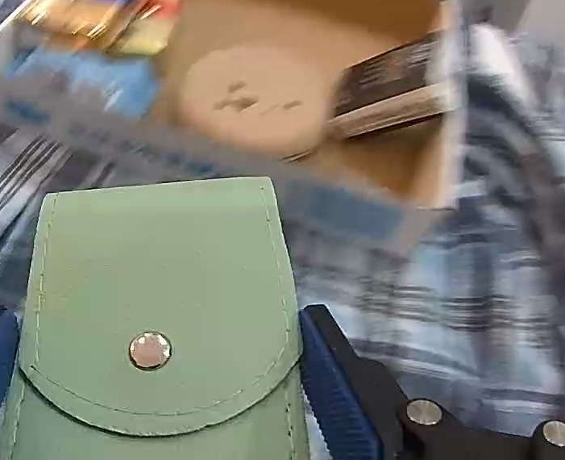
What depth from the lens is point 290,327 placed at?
0.12 metres

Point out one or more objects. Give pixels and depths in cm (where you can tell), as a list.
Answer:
- green pouch (156, 349): 10.9 cm
- box (422, 203)

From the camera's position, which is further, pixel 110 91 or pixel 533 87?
pixel 533 87

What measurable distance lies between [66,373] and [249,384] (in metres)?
0.04

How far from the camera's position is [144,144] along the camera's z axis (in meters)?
0.21

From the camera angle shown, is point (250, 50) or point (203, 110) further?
point (250, 50)

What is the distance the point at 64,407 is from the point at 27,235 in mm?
126

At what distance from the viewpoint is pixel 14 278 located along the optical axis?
18.6cm

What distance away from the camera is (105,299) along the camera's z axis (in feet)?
0.38

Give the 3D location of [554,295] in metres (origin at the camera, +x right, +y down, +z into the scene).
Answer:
(0.138, 0.034, 0.218)

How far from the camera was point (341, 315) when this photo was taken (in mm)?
199

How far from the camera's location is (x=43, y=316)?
0.11 m

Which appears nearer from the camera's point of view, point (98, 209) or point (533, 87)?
point (98, 209)

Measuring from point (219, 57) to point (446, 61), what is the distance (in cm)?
12.2

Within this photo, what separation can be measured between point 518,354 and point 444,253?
62 mm

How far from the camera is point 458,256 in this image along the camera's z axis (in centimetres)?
22.8

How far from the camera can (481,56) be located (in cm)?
34.7

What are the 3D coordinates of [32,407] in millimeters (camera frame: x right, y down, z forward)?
(-54, 42, 97)
